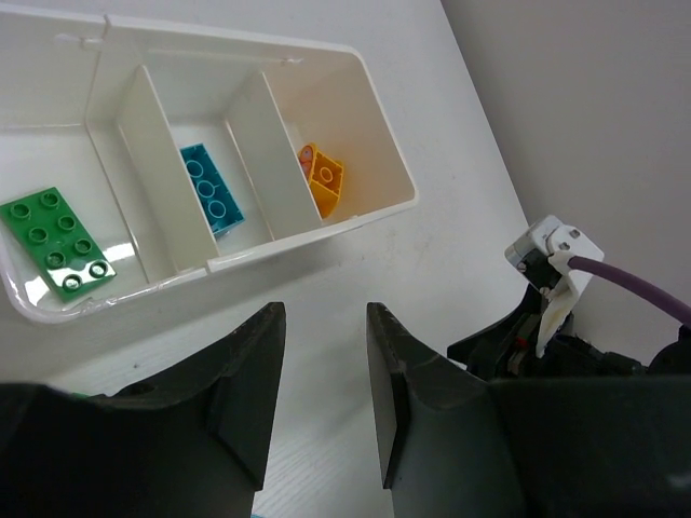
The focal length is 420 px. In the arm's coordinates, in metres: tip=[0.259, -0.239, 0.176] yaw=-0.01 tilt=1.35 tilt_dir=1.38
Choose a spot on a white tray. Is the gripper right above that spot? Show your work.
White tray: at (104, 96)
Where the gripper would land: (172, 371)
Error right in the image ≈ -0.079 m
Error up in the image ≈ 0.155 m
Image right, in the arm's axes = (cos(yaw), sin(yaw)) = (cos(-0.01), sin(-0.01)) = (1.000, -0.010)
Image up, in the arm's axes = (-sin(yaw), cos(yaw)) = (0.010, 1.000)
Move = error right × image right + error up × image up = -0.079 × (1.000, -0.010) + 0.155 × (0.010, 1.000) = (-0.077, 0.156) m
New position = tip + move = (0.259, -0.239) + (-0.077, 0.156) = (0.182, -0.083) m
Length of the move = √((-0.077)² + 0.156²) = 0.174 m
Lined up (within 0.02 m)? 0.174 ≥ 0.02, so no
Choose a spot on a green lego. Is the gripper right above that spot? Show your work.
Green lego: at (72, 264)
Where the gripper would land: (172, 371)
Error right in the image ≈ -0.070 m
Error up in the image ≈ 0.052 m
Image right, in the arm's axes = (cos(yaw), sin(yaw)) = (cos(-0.01), sin(-0.01)) = (1.000, -0.010)
Image up, in the arm's axes = (-sin(yaw), cos(yaw)) = (0.010, 1.000)
Move = error right × image right + error up × image up = -0.070 × (1.000, -0.010) + 0.052 × (0.010, 1.000) = (-0.069, 0.053) m
New position = tip + move = (0.259, -0.239) + (-0.069, 0.053) = (0.190, -0.186) m
Length of the move = √((-0.069)² + 0.053²) = 0.087 m
Lined up (within 0.02 m)? 0.087 ≥ 0.02, so no
